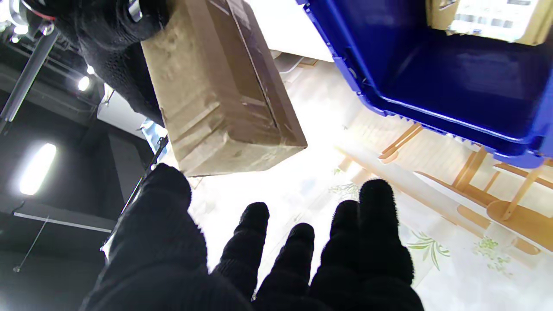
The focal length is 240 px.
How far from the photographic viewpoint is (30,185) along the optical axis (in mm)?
2652

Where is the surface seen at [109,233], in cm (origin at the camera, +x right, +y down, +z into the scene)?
(-220.1, 92.3, 318.0)

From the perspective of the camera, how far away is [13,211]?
2.491 m

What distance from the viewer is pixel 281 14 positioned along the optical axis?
59.5cm

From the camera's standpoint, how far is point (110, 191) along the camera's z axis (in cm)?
358.6

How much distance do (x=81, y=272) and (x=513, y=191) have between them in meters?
4.082

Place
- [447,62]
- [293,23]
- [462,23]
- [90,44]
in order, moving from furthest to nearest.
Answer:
[293,23] > [447,62] > [462,23] > [90,44]

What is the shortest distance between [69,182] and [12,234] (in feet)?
3.413

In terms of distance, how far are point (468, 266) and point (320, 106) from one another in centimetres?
50.4

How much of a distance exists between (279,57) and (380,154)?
1.770 feet

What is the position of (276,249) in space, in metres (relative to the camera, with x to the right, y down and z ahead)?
(0.015, 0.233, 0.651)

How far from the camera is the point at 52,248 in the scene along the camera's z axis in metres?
2.846

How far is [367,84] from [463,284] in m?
0.457

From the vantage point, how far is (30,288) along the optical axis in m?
2.476

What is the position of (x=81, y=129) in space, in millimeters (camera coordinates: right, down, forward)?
(-3606, -675, 4443)

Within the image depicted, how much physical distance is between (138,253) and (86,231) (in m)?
3.837

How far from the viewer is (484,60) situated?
0.259 m

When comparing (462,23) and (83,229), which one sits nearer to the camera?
(462,23)

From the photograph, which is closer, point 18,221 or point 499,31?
point 499,31

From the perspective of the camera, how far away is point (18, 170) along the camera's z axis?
2.884 m

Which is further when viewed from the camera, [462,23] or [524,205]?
[524,205]

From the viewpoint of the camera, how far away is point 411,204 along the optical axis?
56.4 cm

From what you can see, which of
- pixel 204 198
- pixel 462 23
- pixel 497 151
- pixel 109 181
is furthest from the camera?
pixel 109 181
